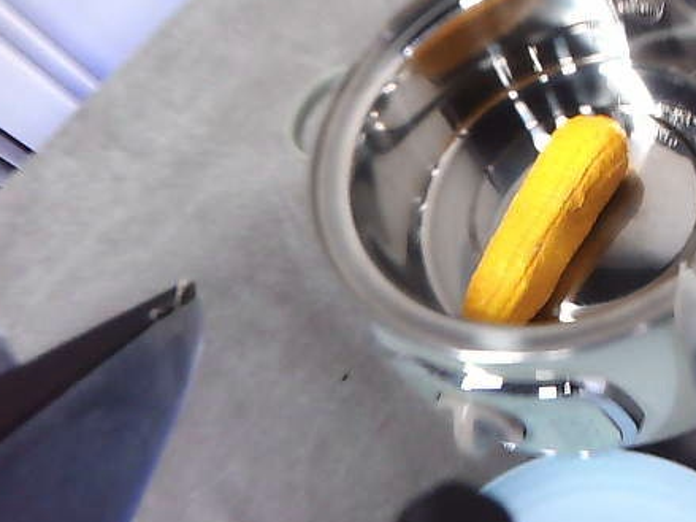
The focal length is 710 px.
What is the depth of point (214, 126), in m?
0.64
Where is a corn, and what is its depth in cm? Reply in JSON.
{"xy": [581, 168], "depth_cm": 34.9}
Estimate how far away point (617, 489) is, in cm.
33.6
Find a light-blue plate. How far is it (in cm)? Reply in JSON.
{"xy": [619, 497], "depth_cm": 33.5}
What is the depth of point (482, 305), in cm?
33.7
